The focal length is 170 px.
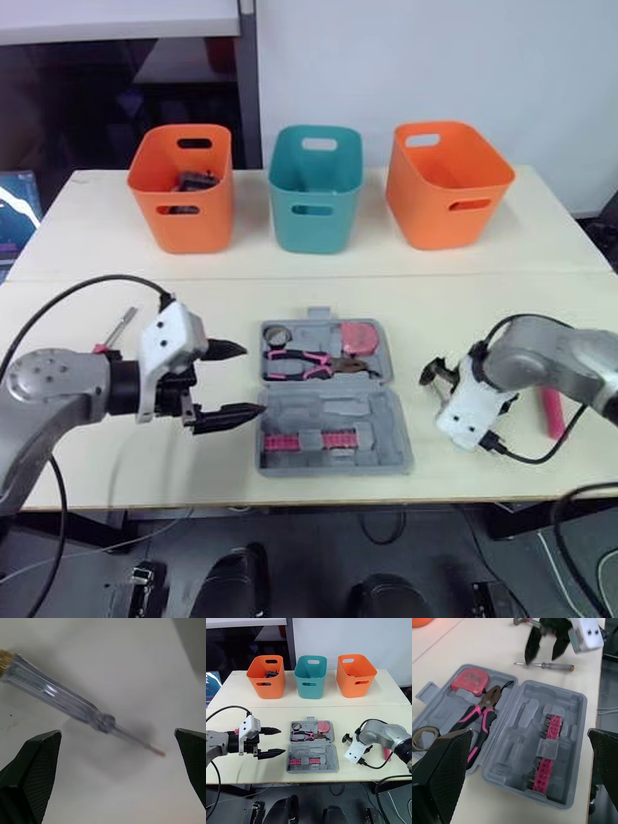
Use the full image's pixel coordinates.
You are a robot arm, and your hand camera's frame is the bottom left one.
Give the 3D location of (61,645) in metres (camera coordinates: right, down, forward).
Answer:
(-0.020, -0.036, 0.082)

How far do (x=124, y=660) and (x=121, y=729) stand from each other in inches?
1.72

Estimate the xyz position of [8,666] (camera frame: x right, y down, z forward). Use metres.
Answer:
(-0.045, -0.026, 0.080)

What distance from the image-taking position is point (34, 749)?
0.222 ft

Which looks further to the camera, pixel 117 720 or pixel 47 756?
pixel 117 720

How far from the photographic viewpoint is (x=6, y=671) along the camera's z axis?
3.20 inches

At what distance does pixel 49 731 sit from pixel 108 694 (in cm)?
4.2

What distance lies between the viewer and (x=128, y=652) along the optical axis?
0.089 metres

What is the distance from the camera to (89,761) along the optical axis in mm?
122

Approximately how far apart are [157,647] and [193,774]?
6.8 cm

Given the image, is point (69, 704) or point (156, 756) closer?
point (69, 704)

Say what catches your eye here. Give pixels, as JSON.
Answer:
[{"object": "clear screwdriver", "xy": [56, 698]}]

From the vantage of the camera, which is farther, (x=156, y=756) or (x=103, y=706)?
(x=156, y=756)

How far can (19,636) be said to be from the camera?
76 millimetres

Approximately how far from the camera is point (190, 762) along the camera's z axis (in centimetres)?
8.5

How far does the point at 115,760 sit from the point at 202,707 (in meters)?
0.072

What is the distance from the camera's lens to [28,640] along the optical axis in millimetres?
78

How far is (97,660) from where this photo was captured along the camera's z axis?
89 mm
